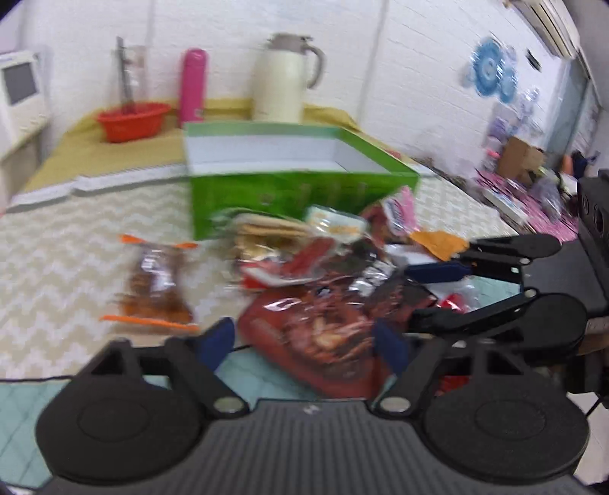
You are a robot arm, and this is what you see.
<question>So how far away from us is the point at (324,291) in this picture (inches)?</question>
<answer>8.0 in</answer>
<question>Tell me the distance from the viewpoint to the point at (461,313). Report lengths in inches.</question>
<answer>6.1 in</answer>
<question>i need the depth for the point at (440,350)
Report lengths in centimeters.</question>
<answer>8.7 cm</answer>
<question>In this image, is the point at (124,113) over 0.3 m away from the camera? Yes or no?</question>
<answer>yes</answer>
